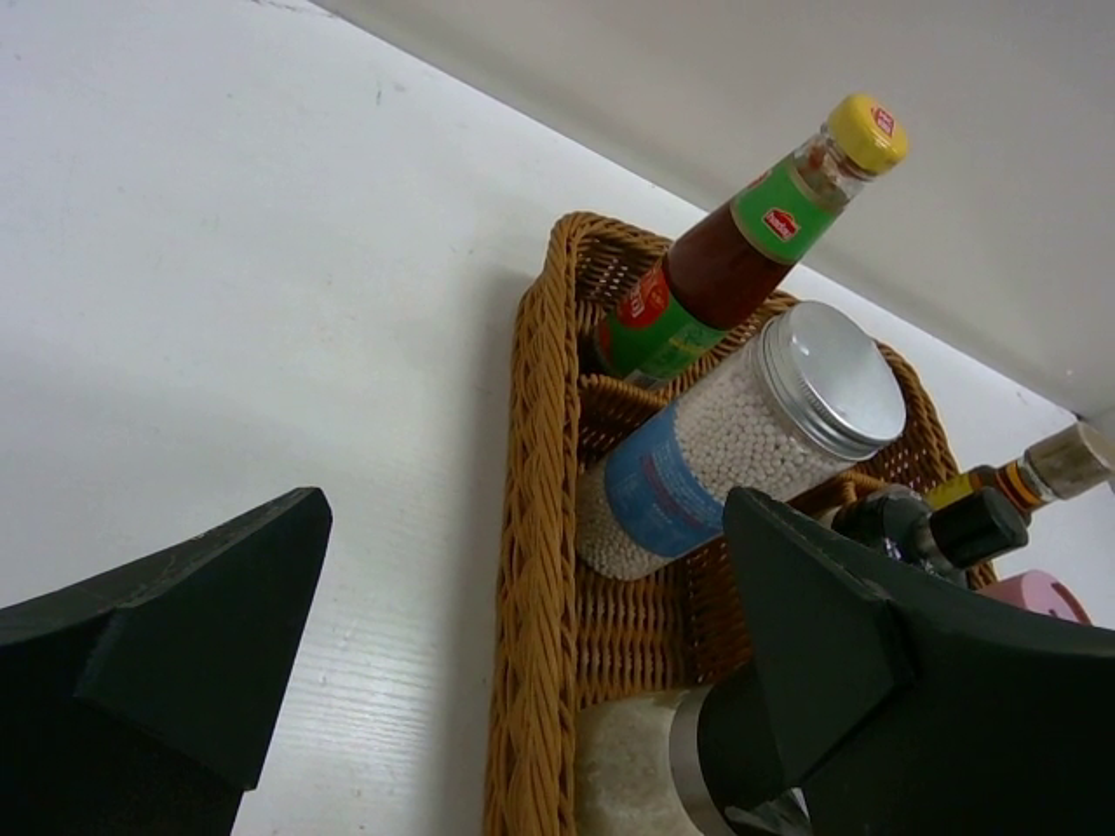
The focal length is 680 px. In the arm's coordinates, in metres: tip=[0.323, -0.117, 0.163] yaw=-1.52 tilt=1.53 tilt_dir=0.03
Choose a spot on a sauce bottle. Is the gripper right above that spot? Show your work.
Sauce bottle: at (725, 265)
Going straight down, the gripper lands at: (338, 680)
Gap right in the image ≈ 0.111 m
Gap up in the image ≈ 0.166 m
Image right, in the arm's axes = (cos(yaw), sin(yaw)) = (cos(-1.52), sin(-1.52)) = (0.051, -0.999)
Image up, in the arm's axes = (-sin(yaw), cos(yaw)) = (0.999, 0.051)
Move = gap right × image right + gap up × image up = 0.111 × (0.051, -0.999) + 0.166 × (0.999, 0.051) = (0.171, -0.102) m
Goal = tip + move = (0.323, -0.117) + (0.171, -0.102) = (0.494, -0.219) m
Length of the move = √(0.171² + (-0.102)²) = 0.199 m
Lined up (within 0.02 m)? 0.199 ≥ 0.02, so no
